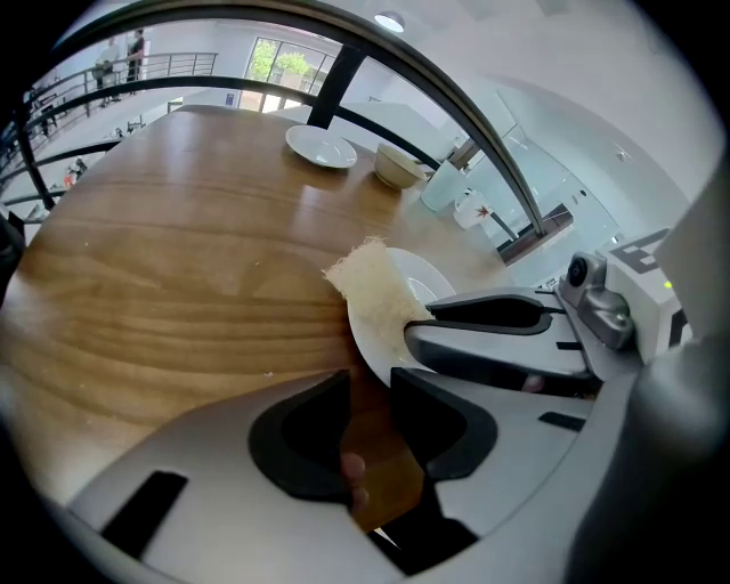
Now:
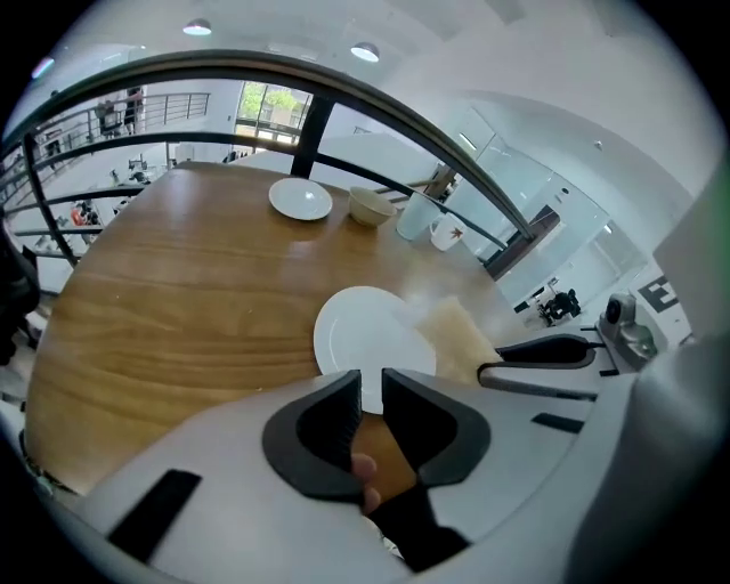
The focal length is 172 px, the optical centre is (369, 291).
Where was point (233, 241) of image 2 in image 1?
[240, 180]
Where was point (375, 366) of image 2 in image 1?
hidden
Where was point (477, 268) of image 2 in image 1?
[491, 252]
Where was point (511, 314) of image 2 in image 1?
hidden
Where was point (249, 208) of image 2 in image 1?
[261, 149]
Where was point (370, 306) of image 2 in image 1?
[402, 272]
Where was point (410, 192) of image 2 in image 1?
[433, 162]
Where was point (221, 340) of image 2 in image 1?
[217, 299]
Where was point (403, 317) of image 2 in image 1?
[434, 290]
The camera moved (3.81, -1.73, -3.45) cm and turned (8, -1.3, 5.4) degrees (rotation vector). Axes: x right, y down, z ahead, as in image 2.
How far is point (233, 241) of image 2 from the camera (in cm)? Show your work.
Match in image 1: (240, 180)
Lens distortion: too large to triangulate
Estimated depth: about 19.1 cm
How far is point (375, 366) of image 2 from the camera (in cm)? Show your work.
Match in image 1: hidden, so can't triangulate
Estimated depth: about 17.6 cm
